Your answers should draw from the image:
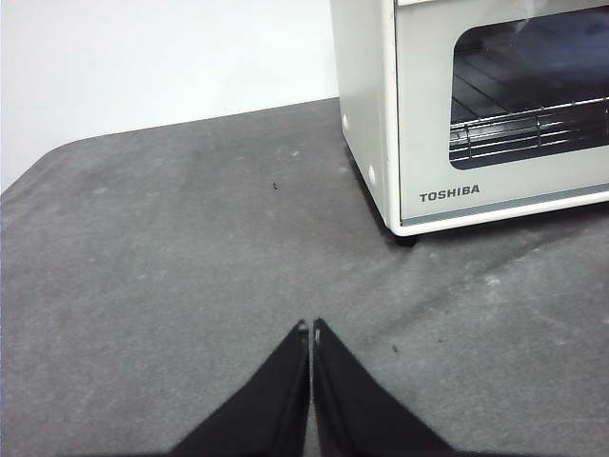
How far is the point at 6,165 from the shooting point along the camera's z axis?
0.709 metres

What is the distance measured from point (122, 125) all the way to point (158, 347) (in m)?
0.516

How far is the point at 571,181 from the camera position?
30.7 cm

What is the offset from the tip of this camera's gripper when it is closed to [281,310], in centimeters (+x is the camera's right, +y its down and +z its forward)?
(-2.2, 2.8, 18.0)

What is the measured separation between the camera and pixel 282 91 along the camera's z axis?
689 millimetres

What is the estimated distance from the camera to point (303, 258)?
0.351 metres

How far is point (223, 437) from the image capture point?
0.076 meters

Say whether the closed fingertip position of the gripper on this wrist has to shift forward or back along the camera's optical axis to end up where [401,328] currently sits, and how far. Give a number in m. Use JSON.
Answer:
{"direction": "forward", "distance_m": 0.150}

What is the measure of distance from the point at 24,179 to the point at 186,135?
0.735 ft

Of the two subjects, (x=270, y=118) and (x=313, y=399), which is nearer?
(x=313, y=399)

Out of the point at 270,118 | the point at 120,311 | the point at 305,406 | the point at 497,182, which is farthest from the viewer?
the point at 270,118

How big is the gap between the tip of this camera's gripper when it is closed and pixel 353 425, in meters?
0.045

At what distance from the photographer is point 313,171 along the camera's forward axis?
1.581 ft

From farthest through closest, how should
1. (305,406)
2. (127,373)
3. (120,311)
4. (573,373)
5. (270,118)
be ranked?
(270,118) → (120,311) → (127,373) → (573,373) → (305,406)

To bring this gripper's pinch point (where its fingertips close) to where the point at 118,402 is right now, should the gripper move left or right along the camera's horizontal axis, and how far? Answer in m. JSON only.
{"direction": "left", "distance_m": 0.116}

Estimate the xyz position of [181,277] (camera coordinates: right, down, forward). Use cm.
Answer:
(-10.6, 3.9, 35.2)

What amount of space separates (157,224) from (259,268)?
14.6 centimetres

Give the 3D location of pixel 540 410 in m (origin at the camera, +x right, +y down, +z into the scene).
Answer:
(0.115, 0.091, 0.218)

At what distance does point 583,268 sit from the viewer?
29.5 cm

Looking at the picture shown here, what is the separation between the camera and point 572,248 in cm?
31.4

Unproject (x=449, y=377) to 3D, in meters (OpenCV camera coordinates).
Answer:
(0.076, 0.082, 0.240)

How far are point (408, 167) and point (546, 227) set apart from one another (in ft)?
0.448

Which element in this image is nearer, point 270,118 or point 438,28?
point 438,28

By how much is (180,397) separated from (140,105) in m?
0.553

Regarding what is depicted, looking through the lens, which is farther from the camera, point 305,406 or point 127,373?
point 127,373

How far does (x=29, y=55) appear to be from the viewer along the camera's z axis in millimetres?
628

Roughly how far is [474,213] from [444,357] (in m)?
0.110
